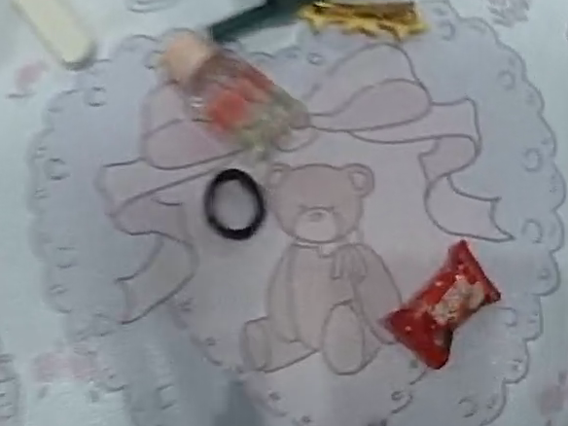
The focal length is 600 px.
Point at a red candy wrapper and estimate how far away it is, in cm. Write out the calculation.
Position in the image: (441, 305)
Edge pixels: (407, 349), (481, 268)
Size in the image = √((481 − 407)² + (349 − 268)²) = 110 px
Real size ≈ 4.4 cm
Distance from the camera = focal length × real size ÷ size in the image = 600 × 4.4 ÷ 110 = 24.0 cm
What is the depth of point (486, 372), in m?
0.236
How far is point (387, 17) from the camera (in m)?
0.248
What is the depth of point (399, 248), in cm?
24.2
